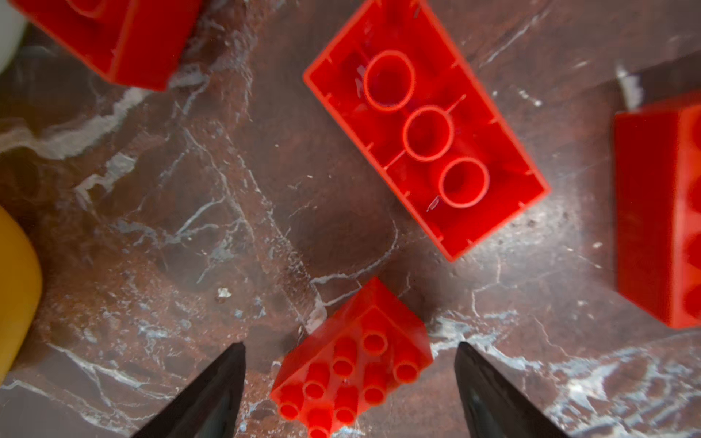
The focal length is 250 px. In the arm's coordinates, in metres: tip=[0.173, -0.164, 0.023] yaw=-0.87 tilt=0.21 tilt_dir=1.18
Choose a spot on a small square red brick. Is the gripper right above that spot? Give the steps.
Small square red brick: at (352, 364)
Spot straight below the gripper: (347, 360)
Offset right in the image ~ 0.002 m
Offset up in the image ~ 0.004 m
Image right, in the arm's axes = (cos(yaw), sin(yaw)) = (cos(-0.87), sin(-0.87)) = (0.645, -0.764)
Image up, in the arm's axes = (-sin(yaw), cos(yaw)) = (0.764, 0.645)
Move = offset right * image right + offset up * image up = 0.002 * (0.645, -0.764) + 0.004 * (0.764, 0.645) = (0.004, 0.001) m
Goal = tip + move = (0.173, -0.164) + (0.004, 0.001) = (0.177, -0.163) m
Distance to move = sqrt(0.004**2 + 0.001**2) = 0.004 m
Lined up (within 0.02 m)? 0.004 < 0.02, so yes
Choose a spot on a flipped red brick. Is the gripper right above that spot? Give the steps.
Flipped red brick: at (424, 129)
Spot straight below the gripper: (347, 360)
Offset right in the image ~ 0.022 m
Offset up in the image ~ 0.078 m
Image right, in the arm's axes = (cos(yaw), sin(yaw)) = (cos(-0.87), sin(-0.87)) = (0.645, -0.764)
Image up, in the arm's axes = (-sin(yaw), cos(yaw)) = (0.764, 0.645)
Move = offset right * image right + offset up * image up = 0.022 * (0.645, -0.764) + 0.078 * (0.764, 0.645) = (0.074, 0.034) m
Goal = tip + move = (0.173, -0.164) + (0.074, 0.034) = (0.247, -0.130) m
Distance to move = sqrt(0.074**2 + 0.034**2) = 0.081 m
Lined up (within 0.02 m)? 0.081 >= 0.02, so no
